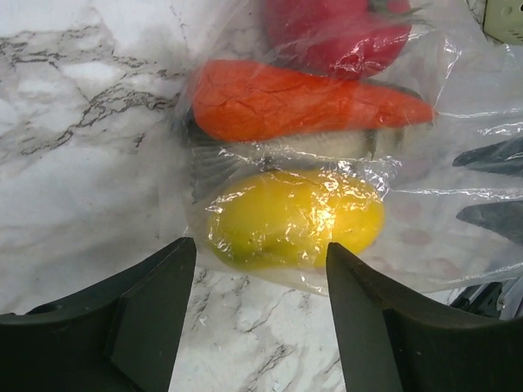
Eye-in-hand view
- If you pan a magnifier downward starting at the photo's top edge, which of the red tomato @ (366, 38) or the orange carrot does it pass over first?
- The red tomato
- If a robot misplaced the red tomato @ (366, 38) onto the yellow lemon's location, which direction in the image fixes it, right or left?
- Right
- Approaching the red tomato @ (366, 38) to sweep it over to the orange carrot: come at it from the left or right, in camera terms?
- Right
